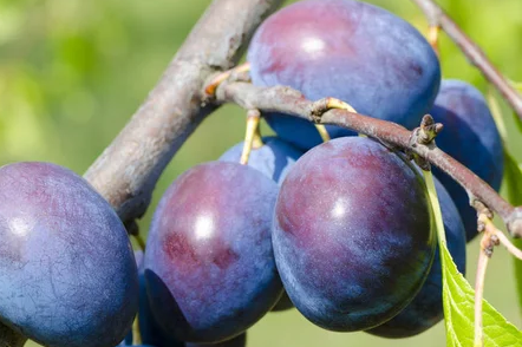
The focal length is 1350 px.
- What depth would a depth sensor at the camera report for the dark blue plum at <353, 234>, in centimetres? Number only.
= 28.9
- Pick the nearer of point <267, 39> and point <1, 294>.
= point <1, 294>
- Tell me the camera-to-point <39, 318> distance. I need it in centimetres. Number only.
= 28.7
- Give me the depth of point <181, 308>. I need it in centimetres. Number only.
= 32.1
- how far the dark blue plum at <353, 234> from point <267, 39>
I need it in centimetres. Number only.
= 7.8
